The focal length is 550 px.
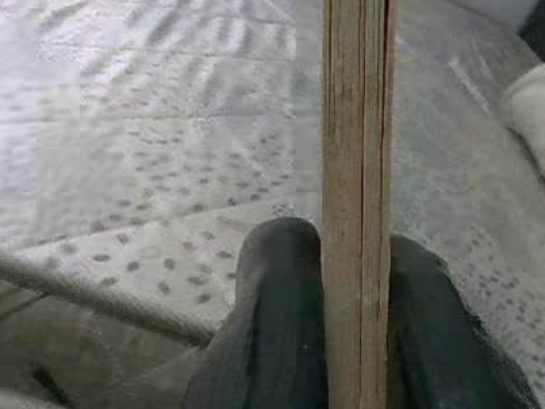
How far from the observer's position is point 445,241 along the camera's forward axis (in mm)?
468

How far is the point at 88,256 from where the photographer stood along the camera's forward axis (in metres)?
0.303

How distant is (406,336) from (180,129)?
0.388 meters

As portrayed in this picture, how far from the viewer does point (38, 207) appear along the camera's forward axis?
1.036 ft

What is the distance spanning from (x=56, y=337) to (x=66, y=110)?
0.582 feet

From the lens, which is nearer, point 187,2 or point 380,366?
point 380,366

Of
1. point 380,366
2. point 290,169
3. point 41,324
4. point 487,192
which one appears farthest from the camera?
point 487,192

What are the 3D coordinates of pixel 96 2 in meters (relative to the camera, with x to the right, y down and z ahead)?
(-0.173, -0.200, 0.554)

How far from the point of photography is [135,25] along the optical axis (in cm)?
55.0

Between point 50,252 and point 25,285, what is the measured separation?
22mm

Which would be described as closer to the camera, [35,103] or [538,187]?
[35,103]

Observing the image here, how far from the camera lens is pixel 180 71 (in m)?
0.510

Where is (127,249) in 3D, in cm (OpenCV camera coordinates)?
(-8.2, 2.6, 31.7)

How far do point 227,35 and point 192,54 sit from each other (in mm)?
92

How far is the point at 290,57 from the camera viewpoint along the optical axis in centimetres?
65.2

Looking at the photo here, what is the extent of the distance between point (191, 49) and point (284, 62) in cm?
12.1

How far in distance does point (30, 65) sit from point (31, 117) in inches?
2.71

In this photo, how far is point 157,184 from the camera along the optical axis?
1.215ft

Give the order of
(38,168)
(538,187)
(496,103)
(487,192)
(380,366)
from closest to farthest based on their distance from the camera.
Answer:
(380,366) → (38,168) → (487,192) → (538,187) → (496,103)

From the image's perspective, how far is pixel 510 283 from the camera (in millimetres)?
460

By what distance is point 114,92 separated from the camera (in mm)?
437

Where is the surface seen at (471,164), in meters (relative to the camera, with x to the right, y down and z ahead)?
(0.238, -0.048, 0.646)

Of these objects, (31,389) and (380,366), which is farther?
(31,389)
